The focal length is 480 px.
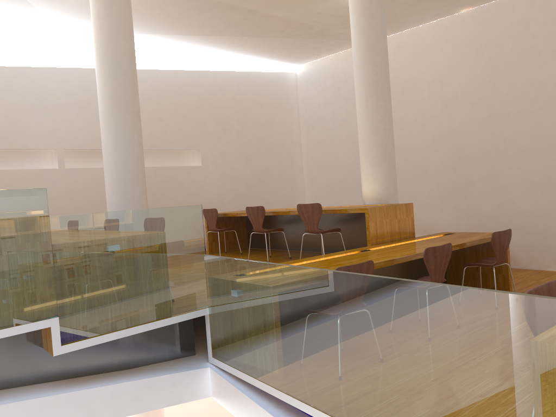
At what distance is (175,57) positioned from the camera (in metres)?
7.70

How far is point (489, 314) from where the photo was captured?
1.73 meters

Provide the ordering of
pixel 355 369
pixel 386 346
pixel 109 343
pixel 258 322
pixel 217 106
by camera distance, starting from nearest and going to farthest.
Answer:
pixel 386 346
pixel 355 369
pixel 258 322
pixel 109 343
pixel 217 106

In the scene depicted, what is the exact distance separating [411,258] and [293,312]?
162cm

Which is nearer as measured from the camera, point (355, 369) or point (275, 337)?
point (355, 369)

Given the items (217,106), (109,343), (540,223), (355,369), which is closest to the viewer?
(355,369)

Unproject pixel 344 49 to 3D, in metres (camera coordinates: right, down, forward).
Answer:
(1.13, -2.69, 8.17)

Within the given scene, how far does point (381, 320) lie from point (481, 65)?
5.38 metres

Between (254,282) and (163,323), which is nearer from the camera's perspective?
(254,282)

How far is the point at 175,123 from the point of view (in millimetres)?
7540

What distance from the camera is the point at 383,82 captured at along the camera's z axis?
18.8ft

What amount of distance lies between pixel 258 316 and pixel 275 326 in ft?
0.61

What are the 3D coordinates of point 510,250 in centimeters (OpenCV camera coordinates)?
(304, 55, 630)

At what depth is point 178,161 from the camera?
25.6 feet

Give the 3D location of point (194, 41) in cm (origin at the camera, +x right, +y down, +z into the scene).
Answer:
(-126, -252, 727)

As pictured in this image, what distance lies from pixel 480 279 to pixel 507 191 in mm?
1957

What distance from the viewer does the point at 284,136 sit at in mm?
8970

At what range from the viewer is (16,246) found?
272 centimetres

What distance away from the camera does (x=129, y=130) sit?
5.09 meters

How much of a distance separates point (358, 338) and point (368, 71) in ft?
13.6

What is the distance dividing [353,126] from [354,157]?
20.3 inches

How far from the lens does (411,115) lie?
7.30 metres

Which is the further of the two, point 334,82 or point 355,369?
point 334,82
